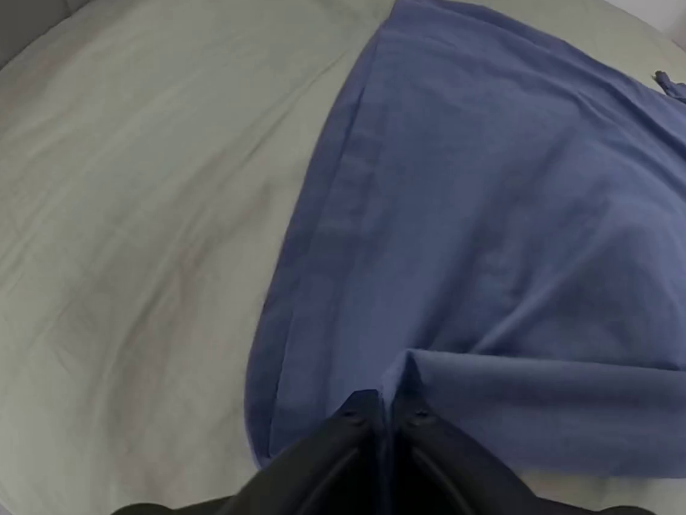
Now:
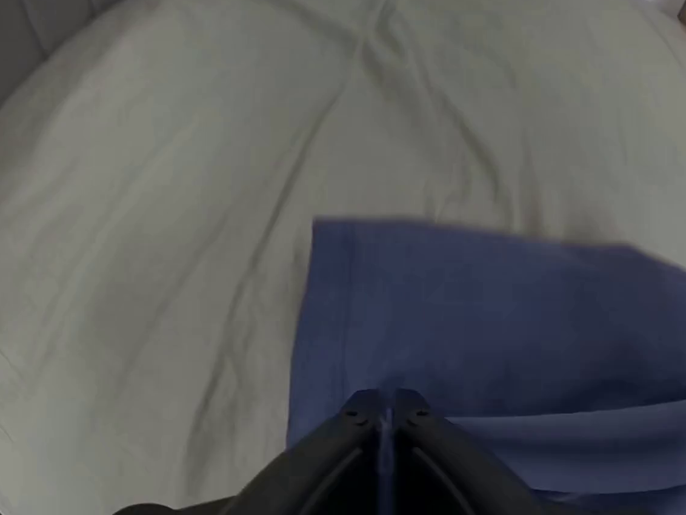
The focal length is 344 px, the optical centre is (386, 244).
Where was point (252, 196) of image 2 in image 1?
[238, 138]
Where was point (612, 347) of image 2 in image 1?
[589, 323]
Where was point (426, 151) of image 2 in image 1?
[414, 118]
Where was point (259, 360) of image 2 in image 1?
[212, 286]
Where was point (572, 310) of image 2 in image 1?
[547, 280]
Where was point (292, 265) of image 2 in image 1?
[264, 201]
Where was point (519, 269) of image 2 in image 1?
[494, 232]
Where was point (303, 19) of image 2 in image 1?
[317, 0]
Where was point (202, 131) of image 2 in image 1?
[203, 82]
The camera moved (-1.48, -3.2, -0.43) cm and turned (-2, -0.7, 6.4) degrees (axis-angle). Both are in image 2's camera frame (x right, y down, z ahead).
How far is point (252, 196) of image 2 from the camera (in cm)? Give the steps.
Match in image 1: (238, 138)
Lens distortion: too large to triangulate
Depth ≈ 19.4 cm
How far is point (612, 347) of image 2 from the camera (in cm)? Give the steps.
Match in image 1: (589, 323)
Lens distortion: too large to triangulate
Depth ≈ 15.1 cm
